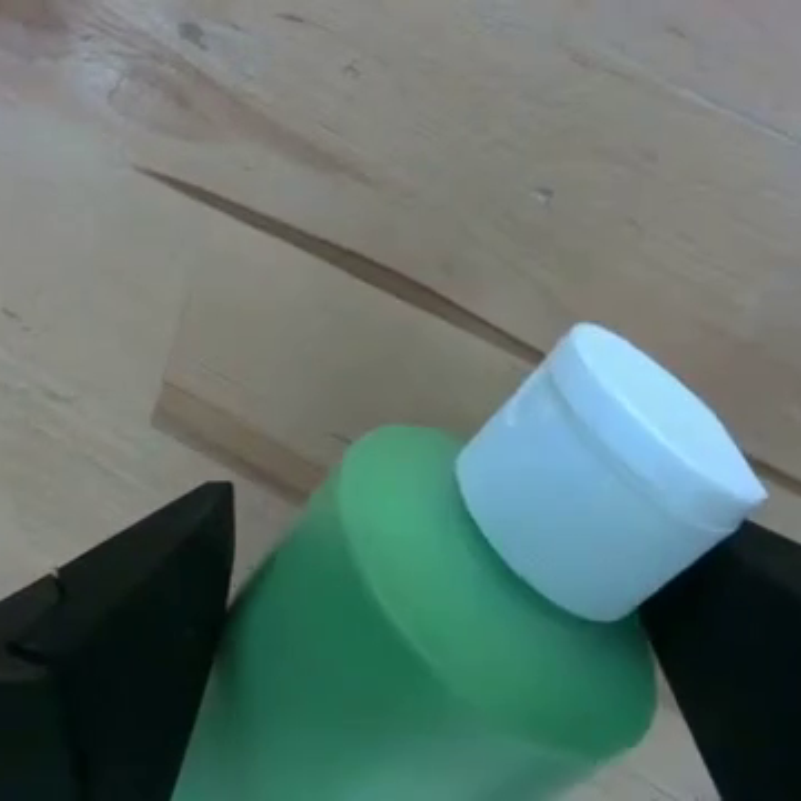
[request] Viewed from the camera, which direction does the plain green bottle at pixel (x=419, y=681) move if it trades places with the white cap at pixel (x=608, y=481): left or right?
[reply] right
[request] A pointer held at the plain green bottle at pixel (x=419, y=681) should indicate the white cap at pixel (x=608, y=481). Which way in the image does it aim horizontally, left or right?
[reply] right
